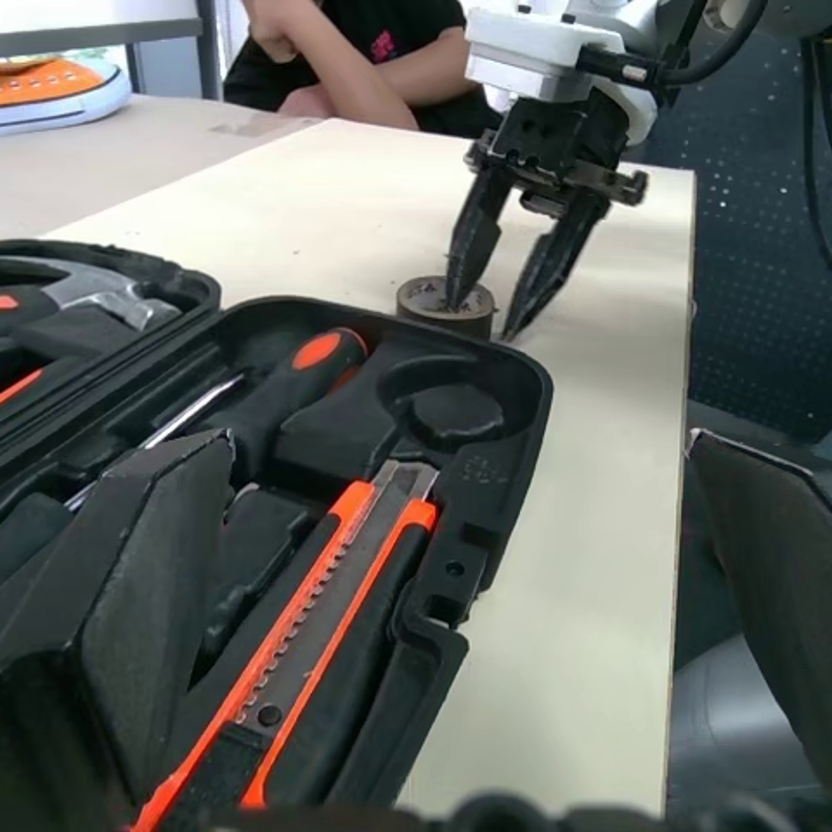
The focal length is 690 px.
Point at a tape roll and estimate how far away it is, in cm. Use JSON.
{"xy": [420, 299], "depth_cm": 33.2}
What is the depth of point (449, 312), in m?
0.32
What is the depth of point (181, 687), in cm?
8.1
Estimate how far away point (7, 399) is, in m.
0.22
